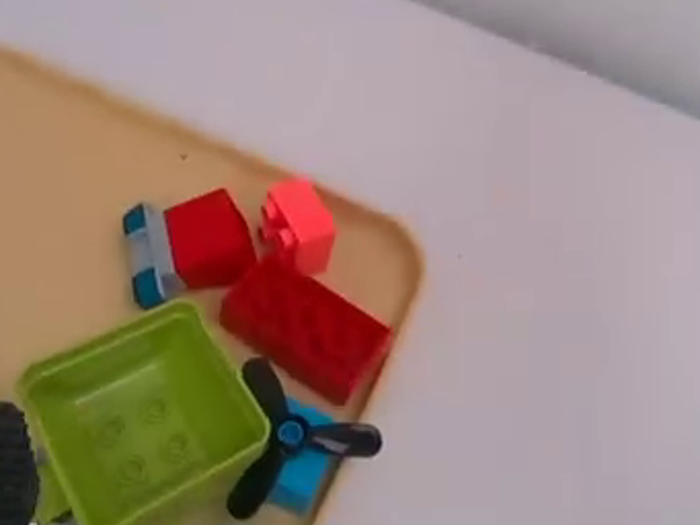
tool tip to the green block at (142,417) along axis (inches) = 5.8
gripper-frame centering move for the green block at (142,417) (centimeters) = 9.9 to the left and 14.0 down
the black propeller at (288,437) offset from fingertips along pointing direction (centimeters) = 14.8
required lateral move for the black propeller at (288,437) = left
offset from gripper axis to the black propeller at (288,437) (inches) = 1.9 to the left and 5.9 down
